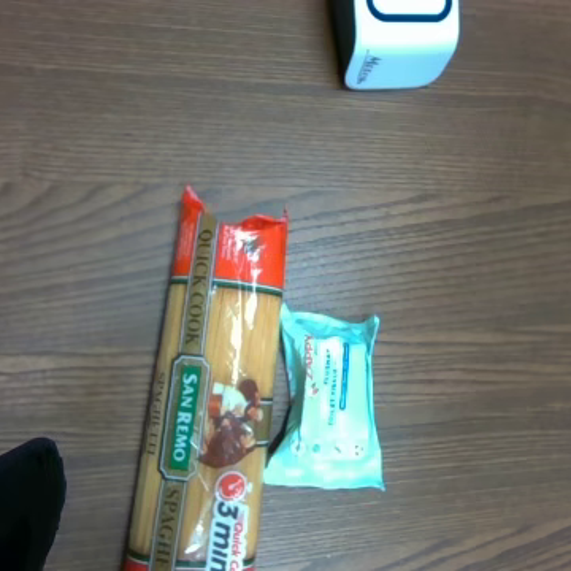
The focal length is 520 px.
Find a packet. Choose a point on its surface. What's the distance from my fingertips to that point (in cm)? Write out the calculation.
Where the fingertips would meet: at (320, 469), depth ≈ 9.5 cm
Packet: at (325, 457), depth ≈ 35.8 cm
Forward = object depth - fingertip depth = 35.8 - 9.5 = 26.3 cm
Right of the fingertips ≈ 0.1 cm
Down from the fingertips ≈ 8.5 cm
Total distance = √(forward² + right² + down²) = √(26.3² + 0.1² + 8.5²) = 27.6 cm
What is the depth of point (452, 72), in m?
0.48
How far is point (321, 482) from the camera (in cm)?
36.2
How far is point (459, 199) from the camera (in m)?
0.46
